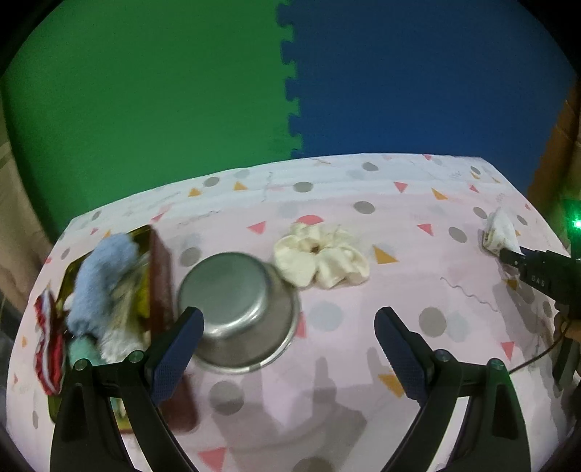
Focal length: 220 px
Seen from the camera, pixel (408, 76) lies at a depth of 29.7 centimetres.
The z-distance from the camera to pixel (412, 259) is 23.3 centimetres.
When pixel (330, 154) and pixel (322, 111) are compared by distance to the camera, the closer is pixel (322, 111).
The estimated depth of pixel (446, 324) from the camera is 17.3 centimetres.
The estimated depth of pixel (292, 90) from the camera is 33.1 centimetres.
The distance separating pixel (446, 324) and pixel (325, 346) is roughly 12.6 centimetres.
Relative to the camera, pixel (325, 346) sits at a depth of 17.9 centimetres.
